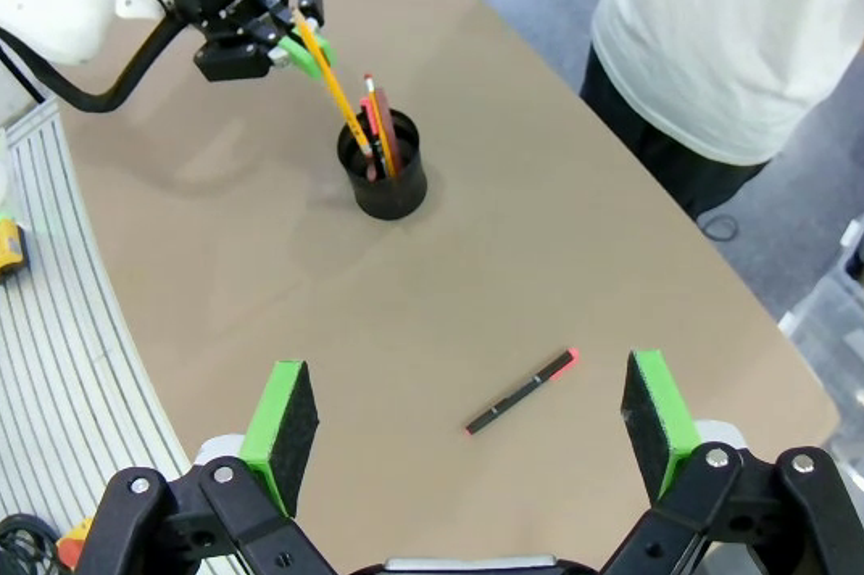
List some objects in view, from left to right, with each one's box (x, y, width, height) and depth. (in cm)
- black pen cup: [337, 110, 90, 111]; 59.3 cm
- brown pencil: [374, 89, 31, 83]; 57.5 cm
- black marker pen: [466, 348, 113, 87]; 56.2 cm

